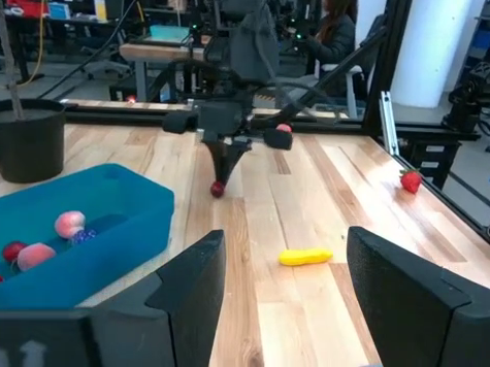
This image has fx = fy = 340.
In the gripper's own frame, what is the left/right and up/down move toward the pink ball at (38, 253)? Left by 220 mm and down by 117 mm.
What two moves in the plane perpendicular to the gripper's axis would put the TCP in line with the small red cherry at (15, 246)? Left by 255 mm and down by 120 mm.
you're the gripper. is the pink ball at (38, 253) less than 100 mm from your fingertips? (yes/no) No.
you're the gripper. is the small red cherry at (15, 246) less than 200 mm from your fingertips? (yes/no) No.
